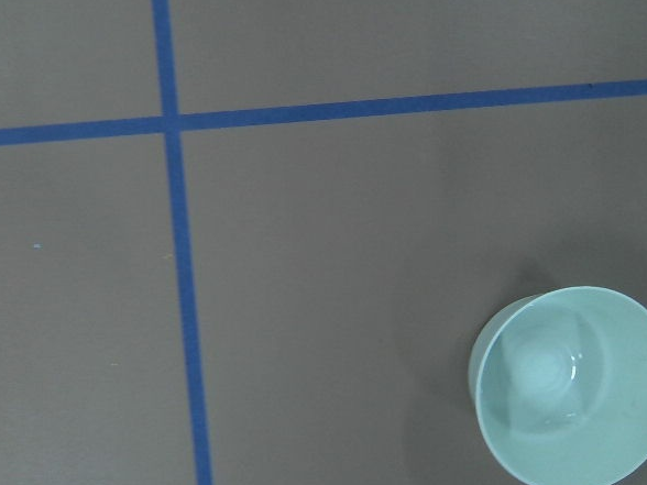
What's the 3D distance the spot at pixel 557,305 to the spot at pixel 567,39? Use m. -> roughly 0.170 m
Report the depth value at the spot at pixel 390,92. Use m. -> roughly 0.321 m
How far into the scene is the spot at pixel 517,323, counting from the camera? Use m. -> roughly 0.327 m
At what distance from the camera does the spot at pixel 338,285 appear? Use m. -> roughly 0.323 m
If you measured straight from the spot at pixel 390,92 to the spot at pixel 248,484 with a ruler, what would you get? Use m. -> roughly 0.264 m
